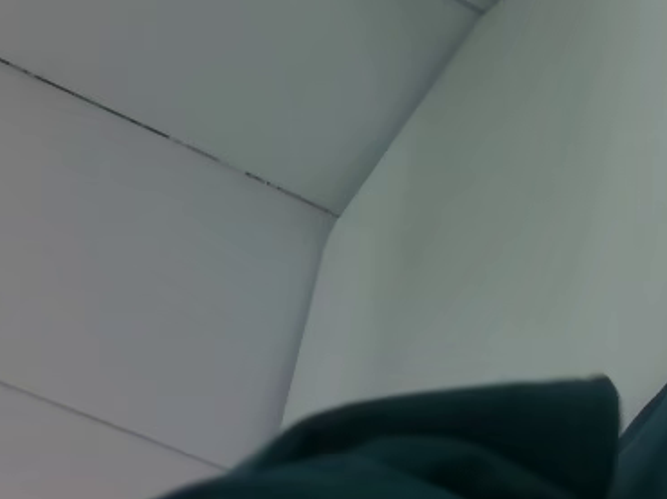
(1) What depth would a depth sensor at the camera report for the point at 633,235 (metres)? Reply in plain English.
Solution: 0.60 m, roughly.
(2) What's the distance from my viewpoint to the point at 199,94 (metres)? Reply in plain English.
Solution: Roughly 1.31 m.
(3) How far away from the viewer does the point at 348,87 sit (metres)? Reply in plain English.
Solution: Its depth is about 1.26 m.
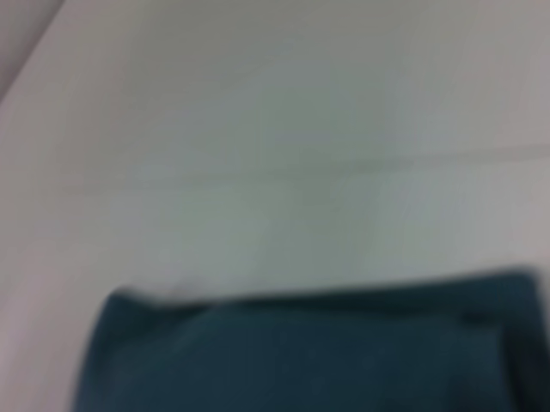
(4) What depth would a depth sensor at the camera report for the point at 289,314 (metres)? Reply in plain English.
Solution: 0.31 m, roughly.
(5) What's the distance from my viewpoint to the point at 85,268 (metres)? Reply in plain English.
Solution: Roughly 0.43 m.
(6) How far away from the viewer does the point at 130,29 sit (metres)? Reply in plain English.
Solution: Its depth is about 0.67 m.
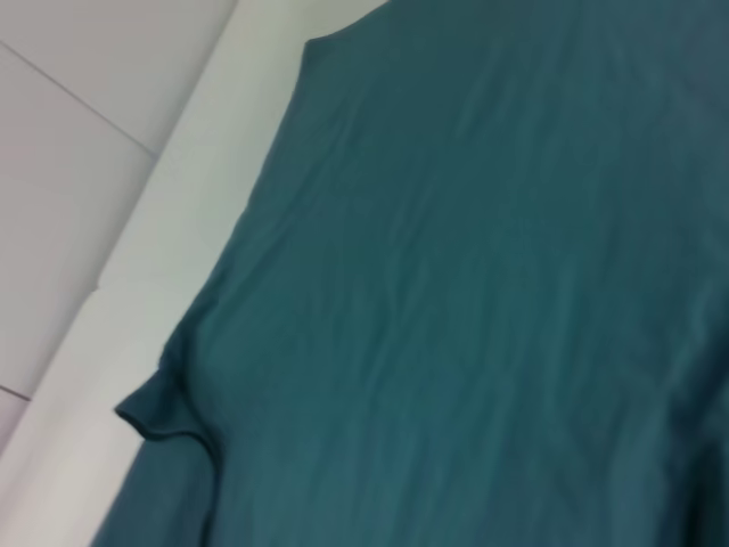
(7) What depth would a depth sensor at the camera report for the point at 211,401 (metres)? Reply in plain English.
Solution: 0.56 m, roughly.
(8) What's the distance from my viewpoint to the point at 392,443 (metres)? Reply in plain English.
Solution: Roughly 0.40 m.
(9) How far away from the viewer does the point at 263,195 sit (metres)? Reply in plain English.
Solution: Its depth is about 0.70 m.
